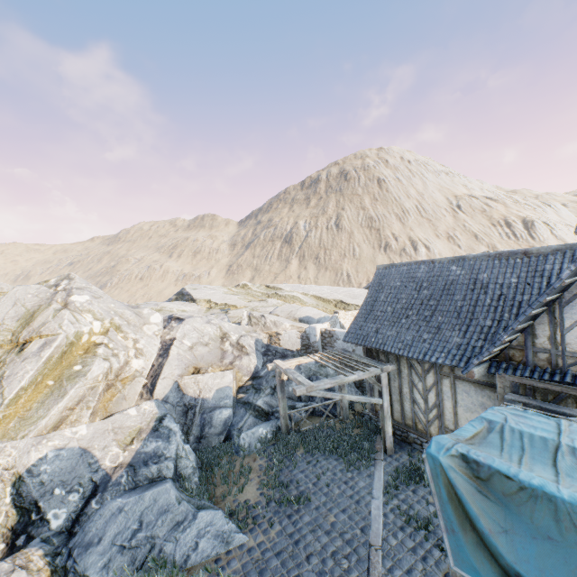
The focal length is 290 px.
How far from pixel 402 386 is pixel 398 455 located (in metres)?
2.25

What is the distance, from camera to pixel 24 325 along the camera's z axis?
11.9 metres

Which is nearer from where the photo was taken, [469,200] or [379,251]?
[379,251]

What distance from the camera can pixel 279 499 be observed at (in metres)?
8.33

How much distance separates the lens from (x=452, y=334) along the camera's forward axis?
29.0 ft

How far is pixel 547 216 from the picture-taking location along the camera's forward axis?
67812 millimetres

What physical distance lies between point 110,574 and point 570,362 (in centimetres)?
1119

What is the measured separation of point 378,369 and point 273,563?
5734 mm

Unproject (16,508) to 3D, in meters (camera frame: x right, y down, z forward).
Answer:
(-7.23, 5.86, 7.68)

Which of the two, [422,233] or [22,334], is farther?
[422,233]

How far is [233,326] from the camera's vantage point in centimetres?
1756

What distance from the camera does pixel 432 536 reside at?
6707mm

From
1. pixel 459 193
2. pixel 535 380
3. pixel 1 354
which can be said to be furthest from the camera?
pixel 459 193

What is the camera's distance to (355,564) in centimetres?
625

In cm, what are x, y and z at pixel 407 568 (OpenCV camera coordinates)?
(249, 589, 607)

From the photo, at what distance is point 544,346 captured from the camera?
6.64m

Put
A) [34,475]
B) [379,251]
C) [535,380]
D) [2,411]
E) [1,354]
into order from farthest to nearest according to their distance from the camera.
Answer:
[379,251]
[1,354]
[2,411]
[34,475]
[535,380]

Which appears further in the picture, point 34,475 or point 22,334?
point 22,334

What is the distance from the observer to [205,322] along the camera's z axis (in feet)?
53.9

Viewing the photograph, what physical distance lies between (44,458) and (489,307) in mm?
13823

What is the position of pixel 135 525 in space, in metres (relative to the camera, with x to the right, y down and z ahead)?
(-3.85, 5.97, 7.28)

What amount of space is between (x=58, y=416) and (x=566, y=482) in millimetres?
13038

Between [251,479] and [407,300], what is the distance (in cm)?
826
